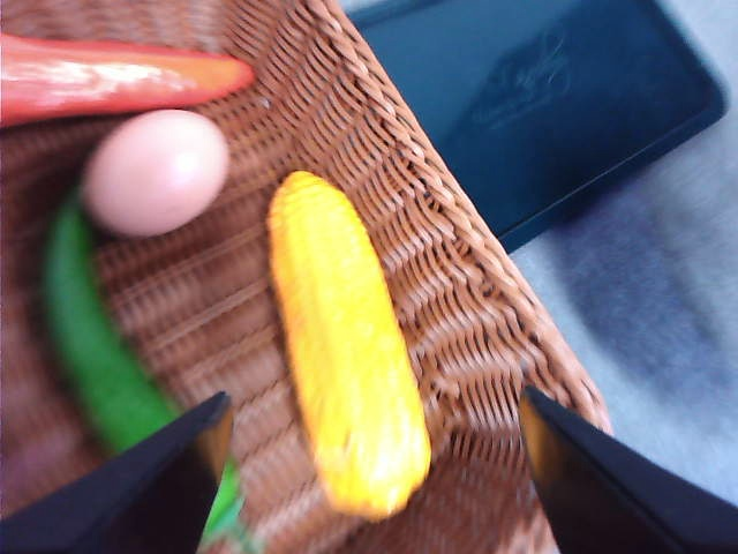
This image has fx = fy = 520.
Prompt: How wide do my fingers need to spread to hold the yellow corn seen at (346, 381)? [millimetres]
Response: About 46 mm

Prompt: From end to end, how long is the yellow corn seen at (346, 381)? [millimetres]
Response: About 145 mm

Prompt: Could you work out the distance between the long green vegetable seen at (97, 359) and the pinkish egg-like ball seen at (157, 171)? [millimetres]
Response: About 76 mm

